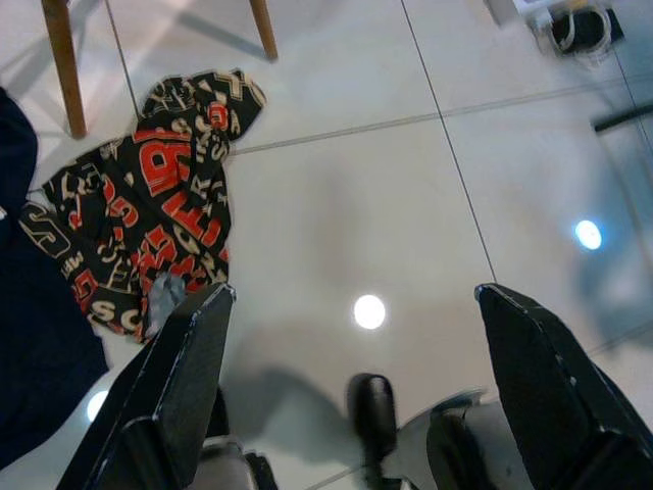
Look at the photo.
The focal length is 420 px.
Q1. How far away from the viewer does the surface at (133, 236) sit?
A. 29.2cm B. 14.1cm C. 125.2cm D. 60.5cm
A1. D

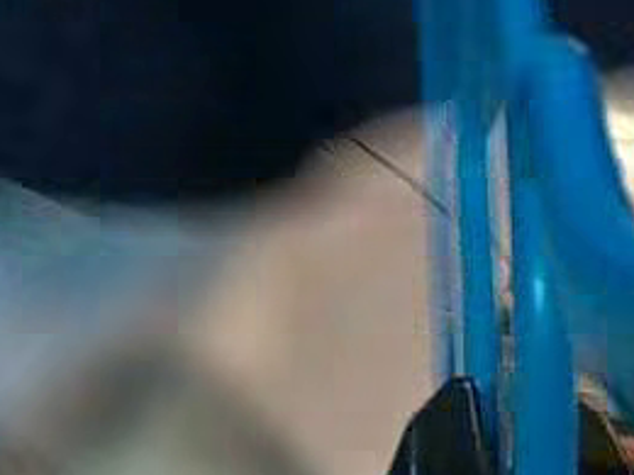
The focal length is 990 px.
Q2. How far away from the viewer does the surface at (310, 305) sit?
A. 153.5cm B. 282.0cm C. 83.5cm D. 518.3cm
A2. C

